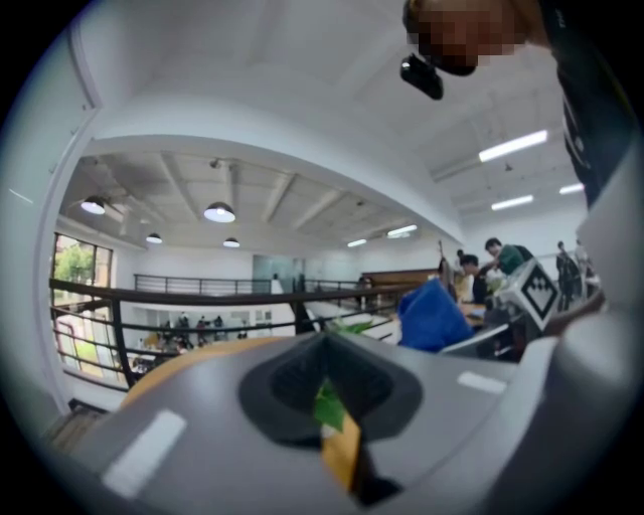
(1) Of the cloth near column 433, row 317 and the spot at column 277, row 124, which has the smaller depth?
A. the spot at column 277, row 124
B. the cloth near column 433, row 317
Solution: B.
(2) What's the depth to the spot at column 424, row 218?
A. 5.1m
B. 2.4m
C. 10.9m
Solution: B.
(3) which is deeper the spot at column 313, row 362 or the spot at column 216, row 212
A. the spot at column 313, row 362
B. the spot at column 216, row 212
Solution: B.
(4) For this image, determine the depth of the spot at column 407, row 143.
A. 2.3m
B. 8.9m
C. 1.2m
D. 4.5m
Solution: A.
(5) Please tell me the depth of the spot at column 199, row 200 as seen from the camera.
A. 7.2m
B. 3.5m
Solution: B.
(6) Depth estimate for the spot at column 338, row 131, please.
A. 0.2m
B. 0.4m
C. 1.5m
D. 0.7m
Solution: C.
